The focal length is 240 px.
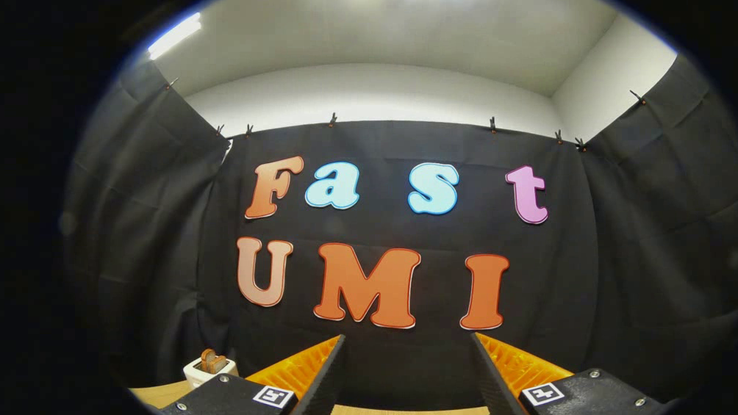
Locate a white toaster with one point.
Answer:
(197, 374)

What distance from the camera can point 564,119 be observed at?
1341 millimetres

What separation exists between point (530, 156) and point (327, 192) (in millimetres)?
871

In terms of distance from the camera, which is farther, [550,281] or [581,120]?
[581,120]

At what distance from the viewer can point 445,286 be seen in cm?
71.3

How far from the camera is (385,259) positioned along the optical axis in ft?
2.555

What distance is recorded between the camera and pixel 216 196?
1.003 metres

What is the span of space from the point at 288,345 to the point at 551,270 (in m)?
1.043

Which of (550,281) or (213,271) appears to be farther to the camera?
(213,271)

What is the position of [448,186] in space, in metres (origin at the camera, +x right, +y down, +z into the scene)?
(0.288, -0.095, 0.847)

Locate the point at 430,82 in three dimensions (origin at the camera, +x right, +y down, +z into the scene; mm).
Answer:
(401, -1097, 1543)

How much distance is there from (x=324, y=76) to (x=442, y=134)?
4.141 ft

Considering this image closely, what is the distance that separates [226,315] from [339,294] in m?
0.599

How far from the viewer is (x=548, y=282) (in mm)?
647

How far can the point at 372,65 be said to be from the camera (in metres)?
1.650

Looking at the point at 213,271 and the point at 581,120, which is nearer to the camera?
the point at 213,271

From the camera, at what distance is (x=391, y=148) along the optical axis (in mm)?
967

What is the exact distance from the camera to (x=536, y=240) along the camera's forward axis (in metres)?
0.715
